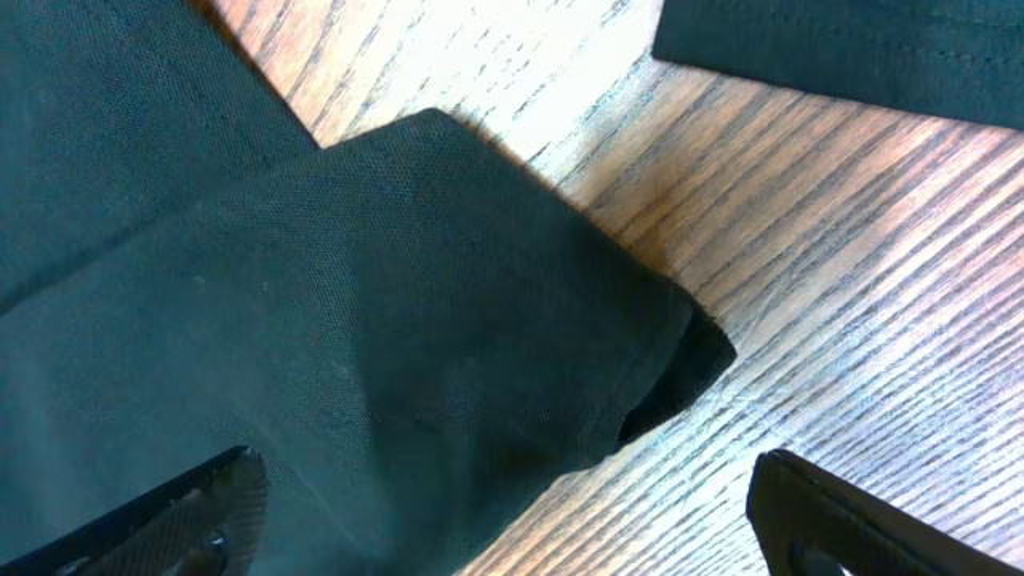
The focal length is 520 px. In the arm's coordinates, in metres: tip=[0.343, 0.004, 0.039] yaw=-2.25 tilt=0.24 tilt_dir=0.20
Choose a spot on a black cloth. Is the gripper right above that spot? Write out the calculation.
Black cloth: pixel (922, 56)
Where the gripper would land: (539, 374)
Gap right in the image ≈ 0.075 m
Gap up in the image ≈ 0.076 m
Image right, in the arm's axes = (cos(yaw), sin(yaw)) = (cos(-2.25), sin(-2.25)) = (-0.628, -0.778)
Image up, in the arm's axes = (-sin(yaw), cos(yaw)) = (0.778, -0.628)
Move = gap right * image right + gap up * image up = 0.075 * (-0.628, -0.778) + 0.076 * (0.778, -0.628) = (0.012, -0.106) m
Goal = tip + move = (0.343, 0.004) + (0.012, -0.106) = (0.355, -0.102) m
Distance to move = sqrt(0.012^2 + (-0.106)^2) = 0.107 m
Lined up (within 0.02 m)? 0.107 >= 0.02, so no
